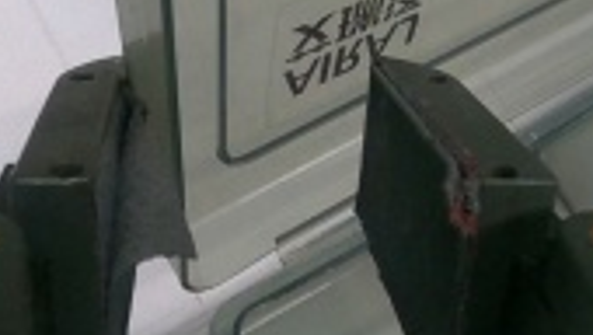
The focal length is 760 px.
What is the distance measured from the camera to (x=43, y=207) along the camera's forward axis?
0.078 meters

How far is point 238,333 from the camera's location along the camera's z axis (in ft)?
0.524

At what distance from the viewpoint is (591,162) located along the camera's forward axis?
17.3cm

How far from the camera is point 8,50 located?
16.5 cm

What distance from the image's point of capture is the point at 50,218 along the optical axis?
0.256 feet
